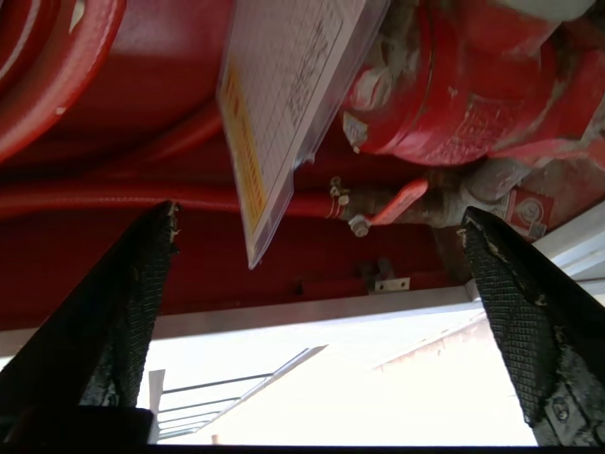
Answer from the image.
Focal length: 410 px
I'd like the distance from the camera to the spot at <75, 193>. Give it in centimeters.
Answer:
Roughly 29.9 cm
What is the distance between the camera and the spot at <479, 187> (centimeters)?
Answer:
Roughly 38.6 cm
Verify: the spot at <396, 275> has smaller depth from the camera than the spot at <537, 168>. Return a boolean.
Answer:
False
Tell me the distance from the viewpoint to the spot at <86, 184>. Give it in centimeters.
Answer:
Roughly 30.5 cm
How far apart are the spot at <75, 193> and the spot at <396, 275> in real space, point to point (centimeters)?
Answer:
Roughly 30.9 cm
